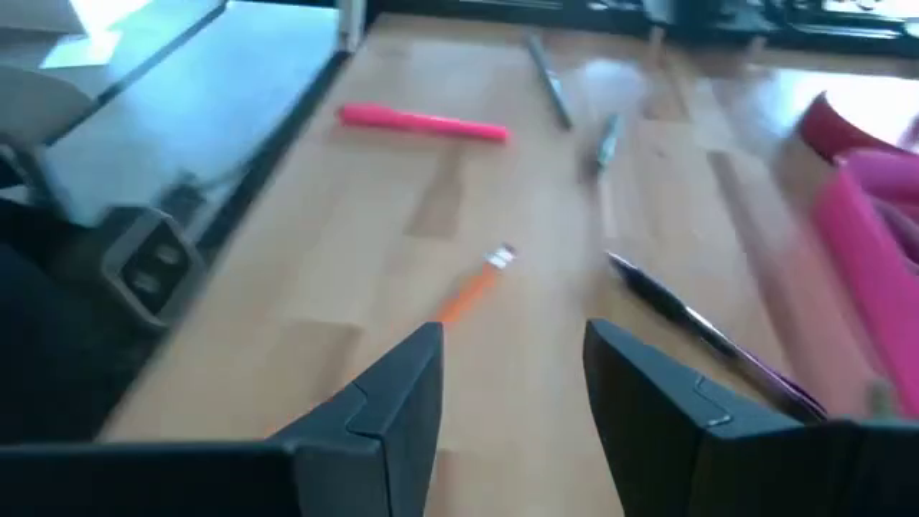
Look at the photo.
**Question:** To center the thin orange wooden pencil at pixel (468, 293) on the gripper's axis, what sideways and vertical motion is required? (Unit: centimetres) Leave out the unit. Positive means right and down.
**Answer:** [-1.1, 4.9]

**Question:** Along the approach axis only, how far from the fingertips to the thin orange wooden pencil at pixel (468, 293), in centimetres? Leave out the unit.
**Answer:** 13.3

